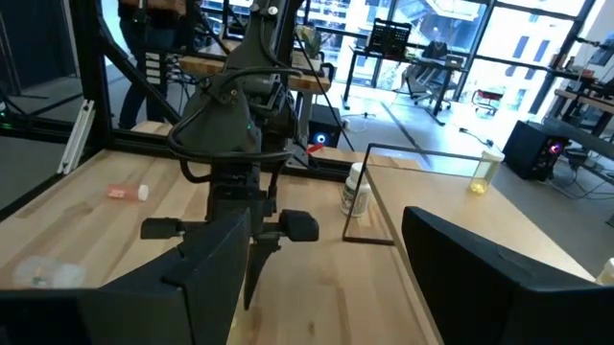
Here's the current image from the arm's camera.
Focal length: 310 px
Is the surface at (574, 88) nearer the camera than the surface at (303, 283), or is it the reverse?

The surface at (303, 283) is the nearer one.

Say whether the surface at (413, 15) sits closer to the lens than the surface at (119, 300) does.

no

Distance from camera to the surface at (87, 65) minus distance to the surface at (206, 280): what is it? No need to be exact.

Roughly 51cm farther from the camera.

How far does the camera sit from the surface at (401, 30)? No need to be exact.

The camera is 358cm from the surface at (401, 30).

